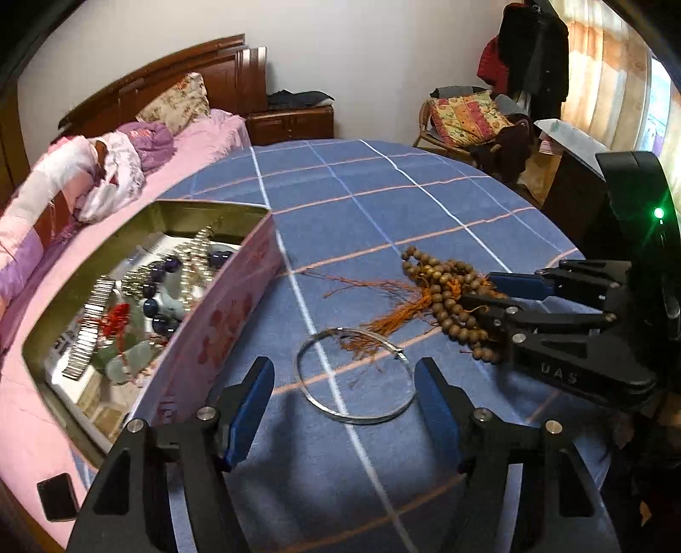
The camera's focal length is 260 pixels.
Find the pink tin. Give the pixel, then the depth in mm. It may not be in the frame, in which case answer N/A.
(238, 306), 155 millimetres
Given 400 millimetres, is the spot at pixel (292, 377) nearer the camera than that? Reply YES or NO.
YES
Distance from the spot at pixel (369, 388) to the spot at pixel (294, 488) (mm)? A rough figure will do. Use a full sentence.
The spot at pixel (369, 388) lies at a distance from the spot at pixel (294, 488) of about 71 millimetres.
